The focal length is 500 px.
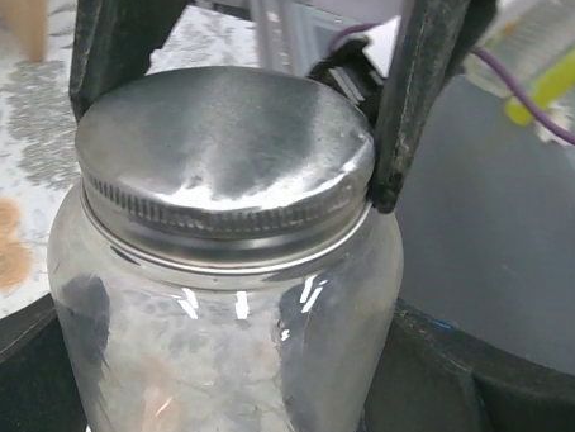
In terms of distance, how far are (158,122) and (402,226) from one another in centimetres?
50.6

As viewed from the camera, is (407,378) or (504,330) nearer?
(407,378)

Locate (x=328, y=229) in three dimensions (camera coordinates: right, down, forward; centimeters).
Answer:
(0.6, 0.2, 7.8)

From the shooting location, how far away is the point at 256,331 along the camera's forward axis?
7.6 cm

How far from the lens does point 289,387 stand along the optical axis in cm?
8.4

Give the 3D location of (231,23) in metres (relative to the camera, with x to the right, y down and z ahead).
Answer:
(-0.071, -0.241, 0.621)

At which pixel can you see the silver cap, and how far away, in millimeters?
(223, 156), 76 millimeters

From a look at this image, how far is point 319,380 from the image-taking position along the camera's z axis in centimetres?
8.7

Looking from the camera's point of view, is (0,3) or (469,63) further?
(469,63)

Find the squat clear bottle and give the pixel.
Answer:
(218, 384)

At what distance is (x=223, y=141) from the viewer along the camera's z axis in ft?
0.262

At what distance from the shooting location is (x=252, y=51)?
61.0cm

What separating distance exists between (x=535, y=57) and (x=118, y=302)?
2.639ft

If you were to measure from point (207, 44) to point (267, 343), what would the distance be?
558mm

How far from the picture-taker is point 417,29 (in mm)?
84

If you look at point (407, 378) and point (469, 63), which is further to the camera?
point (469, 63)

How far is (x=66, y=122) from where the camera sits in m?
0.447

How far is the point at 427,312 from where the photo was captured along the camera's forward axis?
1.703ft

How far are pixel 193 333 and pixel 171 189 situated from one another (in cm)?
2.3
